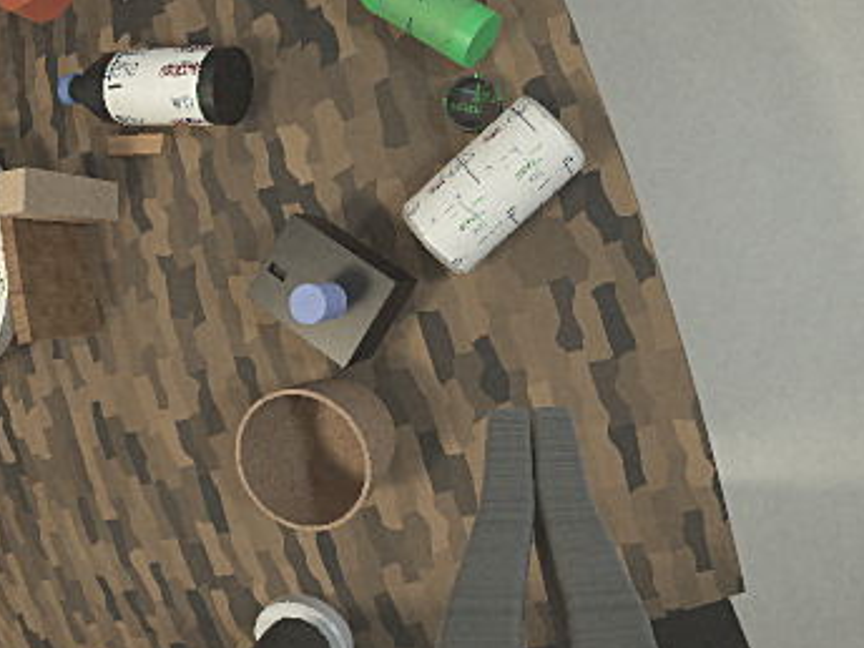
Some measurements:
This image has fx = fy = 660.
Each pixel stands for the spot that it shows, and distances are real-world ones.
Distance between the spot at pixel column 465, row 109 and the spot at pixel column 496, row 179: 3.8 inches
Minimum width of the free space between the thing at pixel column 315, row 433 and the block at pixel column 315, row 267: 0.7 inches
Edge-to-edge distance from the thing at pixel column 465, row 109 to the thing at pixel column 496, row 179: 0.3 inches
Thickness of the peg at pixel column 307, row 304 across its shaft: 1.0 inches
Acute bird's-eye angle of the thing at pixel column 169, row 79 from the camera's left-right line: 6°
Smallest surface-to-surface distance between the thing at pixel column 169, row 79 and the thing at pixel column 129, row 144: 0.4 inches
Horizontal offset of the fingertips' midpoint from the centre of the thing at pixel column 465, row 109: 7.0 inches
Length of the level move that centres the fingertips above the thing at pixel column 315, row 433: 7.9 inches
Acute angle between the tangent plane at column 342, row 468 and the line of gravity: 90°
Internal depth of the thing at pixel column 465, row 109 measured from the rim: 0.7 inches
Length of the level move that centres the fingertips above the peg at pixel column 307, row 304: 6.3 inches
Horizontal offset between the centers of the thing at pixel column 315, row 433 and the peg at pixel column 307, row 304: 4.5 inches
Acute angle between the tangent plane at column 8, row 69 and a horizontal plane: 0°
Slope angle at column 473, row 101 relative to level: 1°
